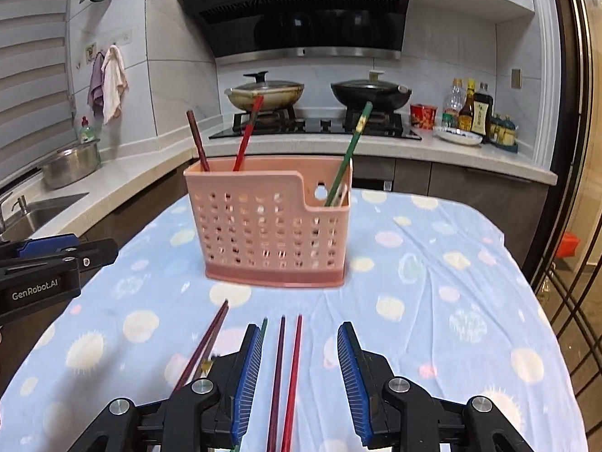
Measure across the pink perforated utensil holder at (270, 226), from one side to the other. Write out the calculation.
Physical size ≈ 16.1 cm
Opposite edges: (266, 286), (267, 157)
Size in pixels = sqrt((267 - 266)^2 + (286 - 157)^2) = 129 px
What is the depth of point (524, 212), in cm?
79.3
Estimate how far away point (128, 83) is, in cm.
73.7
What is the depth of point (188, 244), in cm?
44.0
